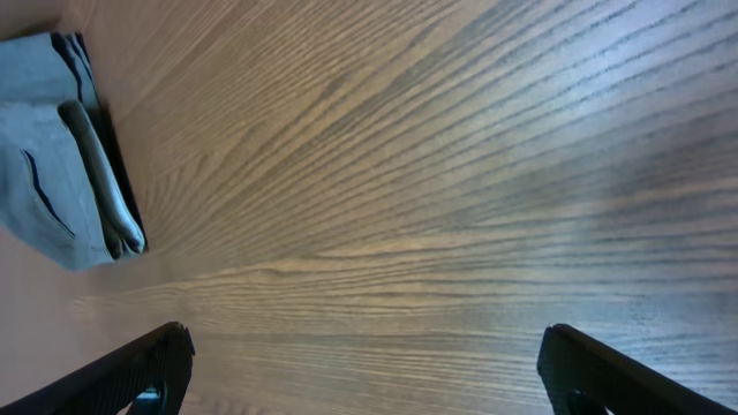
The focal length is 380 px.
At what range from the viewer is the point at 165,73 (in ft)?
1.241

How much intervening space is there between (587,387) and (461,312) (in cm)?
17.5

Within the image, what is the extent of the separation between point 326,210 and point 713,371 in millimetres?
240

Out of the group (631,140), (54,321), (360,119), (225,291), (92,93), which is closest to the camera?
(631,140)

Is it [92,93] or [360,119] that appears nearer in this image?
[360,119]

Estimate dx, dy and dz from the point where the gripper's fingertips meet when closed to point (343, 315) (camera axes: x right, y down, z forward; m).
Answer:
(-0.019, 0.056, 0.215)

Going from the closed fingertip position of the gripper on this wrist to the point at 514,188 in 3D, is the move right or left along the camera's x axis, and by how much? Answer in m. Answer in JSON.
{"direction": "right", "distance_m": 0.084}

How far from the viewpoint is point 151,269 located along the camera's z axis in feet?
1.633

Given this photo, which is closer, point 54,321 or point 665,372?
point 665,372

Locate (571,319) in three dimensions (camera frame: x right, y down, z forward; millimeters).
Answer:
(115, 64, 208)

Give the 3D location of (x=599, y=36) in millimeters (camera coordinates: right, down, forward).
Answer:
(109, -79, 173)

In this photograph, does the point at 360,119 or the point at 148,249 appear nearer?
the point at 360,119

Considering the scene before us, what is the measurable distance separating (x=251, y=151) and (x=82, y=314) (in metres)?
0.647

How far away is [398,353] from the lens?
285mm

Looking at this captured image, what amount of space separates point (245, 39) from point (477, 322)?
0.279 meters

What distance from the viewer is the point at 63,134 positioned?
423mm

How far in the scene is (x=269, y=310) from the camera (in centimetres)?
36.7

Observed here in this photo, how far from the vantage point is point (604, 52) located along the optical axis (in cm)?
17.3

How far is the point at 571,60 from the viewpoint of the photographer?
18.2cm

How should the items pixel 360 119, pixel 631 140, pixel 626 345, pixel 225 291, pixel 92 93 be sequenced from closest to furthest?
pixel 631 140
pixel 626 345
pixel 360 119
pixel 225 291
pixel 92 93

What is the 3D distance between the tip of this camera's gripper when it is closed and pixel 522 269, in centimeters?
15.3

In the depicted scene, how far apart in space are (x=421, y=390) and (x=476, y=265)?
11.5cm

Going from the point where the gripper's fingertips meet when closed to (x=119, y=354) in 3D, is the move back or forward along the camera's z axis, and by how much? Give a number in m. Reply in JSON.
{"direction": "back", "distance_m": 0.023}

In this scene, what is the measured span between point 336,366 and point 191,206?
22.8 cm

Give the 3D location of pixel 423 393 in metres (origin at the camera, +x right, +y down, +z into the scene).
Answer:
(0.044, 0.141, 0.280)

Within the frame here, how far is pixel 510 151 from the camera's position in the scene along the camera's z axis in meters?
0.207

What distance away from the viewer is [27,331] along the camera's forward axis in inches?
29.70
